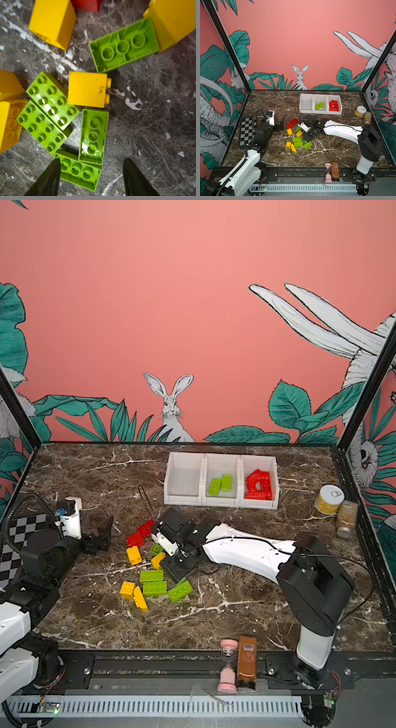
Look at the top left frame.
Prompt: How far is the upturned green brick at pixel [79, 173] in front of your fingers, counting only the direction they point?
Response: roughly 2.8 centimeters

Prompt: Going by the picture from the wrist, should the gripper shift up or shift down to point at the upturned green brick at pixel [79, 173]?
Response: down

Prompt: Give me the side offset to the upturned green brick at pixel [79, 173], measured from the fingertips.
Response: left: 1.6 centimeters

